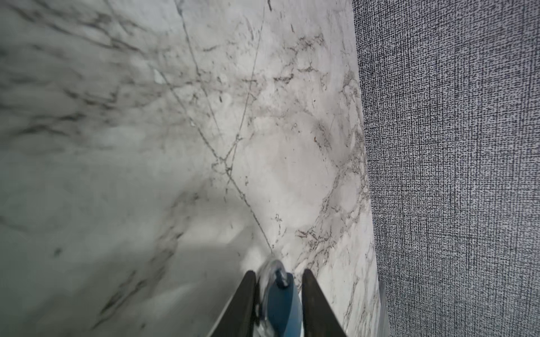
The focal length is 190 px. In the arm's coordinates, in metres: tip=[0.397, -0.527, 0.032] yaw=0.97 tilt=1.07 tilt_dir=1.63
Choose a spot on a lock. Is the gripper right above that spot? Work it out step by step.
Lock: pixel (281, 304)
Spot straight below the gripper: (275, 281)
Offset right in the image: about -0.005 m (measured in the arm's xy plane; from this camera angle, the point appears right of the landing spot)
Offset up in the image: about -0.006 m
Image right, in the arm's axes = (cos(yaw), sin(yaw)) = (cos(0.97), sin(0.97)) = (0.565, 0.825)
Image up, in the arm's axes = (-sin(yaw), cos(yaw)) = (-0.825, 0.565)
Move = offset right * image right + offset up * image up = -0.005 * (0.565, 0.825) + (-0.006) * (-0.825, 0.565) = (0.002, -0.008) m
New position = tip + move = (0.397, -0.527) + (0.002, -0.008) = (0.399, -0.535) m
Distance to move = sqrt(0.002^2 + (-0.008)^2) = 0.008 m
Lined up (within 0.02 m)? 0.008 < 0.02, so yes
